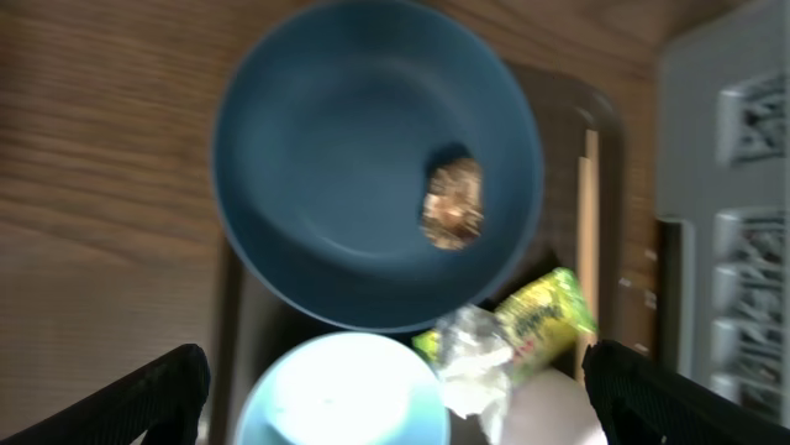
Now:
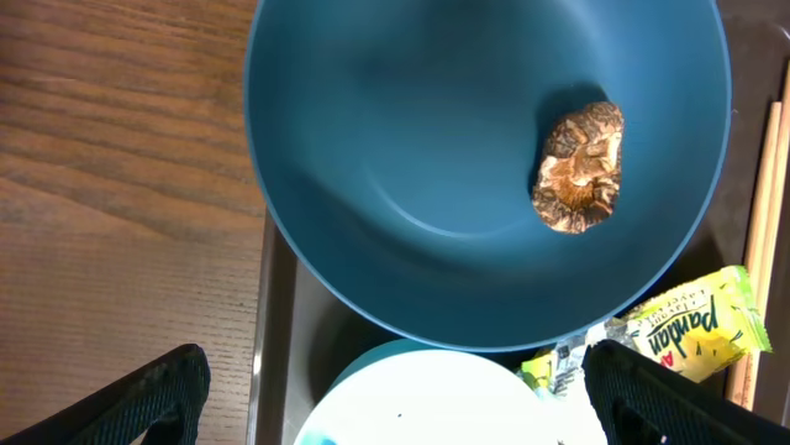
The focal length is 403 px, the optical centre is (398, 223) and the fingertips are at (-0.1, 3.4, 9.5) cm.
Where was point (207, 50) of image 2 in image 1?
[175, 119]
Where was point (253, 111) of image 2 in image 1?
[217, 165]
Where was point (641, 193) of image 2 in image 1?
[495, 220]
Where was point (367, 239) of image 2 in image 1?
[301, 259]
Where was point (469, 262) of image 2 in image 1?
[378, 273]
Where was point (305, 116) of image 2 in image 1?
[254, 169]
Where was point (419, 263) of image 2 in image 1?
[342, 276]
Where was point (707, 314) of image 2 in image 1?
[556, 308]
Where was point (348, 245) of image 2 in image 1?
[287, 262]
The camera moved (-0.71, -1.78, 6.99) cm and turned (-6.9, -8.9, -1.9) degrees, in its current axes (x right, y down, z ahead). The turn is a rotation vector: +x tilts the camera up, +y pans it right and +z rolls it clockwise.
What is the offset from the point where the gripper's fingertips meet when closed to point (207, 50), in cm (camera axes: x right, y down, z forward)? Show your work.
Match in image 1: (175, 119)
Lens distortion: small
With the camera's turn undone = (175, 119) rotated by (6.9, 8.9, 1.9) degrees = (248, 68)
Disparity in x = 248 - 207 = 41 px
Pixels from centre = 248 - 398 = -150 px
Depth = (focal length × move right - pixels from centre × move ahead) / disparity = (403 × (-0.71) - (-150) × 6.99) / 41 = (-286.13 - (-1048.5)) / 41 = 762.37 / 41 = 18.6 cm
Right of the camera = (x - centre x) × depth / focal length = (207 - 398) × 18.6 / 403 = -8.8 cm
Down from the camera = (y - centre y) × depth / focal length = (50 - 223) × 18.6 / 403 = -8.0 cm
From the fingertips = (right, down, depth) - fingertips = (-8.8, -8.0, 18.6) - (-0.1, 3.4, 9.5) = (-8.7, -11.4, 9.1) cm
Between the fingers? no
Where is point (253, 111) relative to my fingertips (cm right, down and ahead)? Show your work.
Match in image 1: (217, 165)
Lens distortion: small
With the camera's turn undone = (217, 165) rotated by (6.9, 8.9, 1.9) degrees = (287, 114)
Disparity in x = 287 - 253 = 34 px
Pixels from centre = 287 - 398 = -111 px
Depth = (focal length × move right - pixels from centre × move ahead) / disparity = (403 × (-0.71) - (-111) × 6.99) / 34 = (-286.13 - (-775.89)) / 34 = 489.76 / 34 = 14.4 cm
Right of the camera = (x - centre x) × depth / focal length = (253 - 398) × 14.4 / 403 = -5.2 cm
Down from the camera = (y - centre y) × depth / focal length = (111 - 223) × 14.4 / 403 = -4.0 cm
From the fingertips = (right, down, depth) - fingertips = (-5.2, -4.0, 14.4) - (-0.1, 3.4, 9.5) = (-5.1, -7.4, 4.9) cm
Between the fingers? no
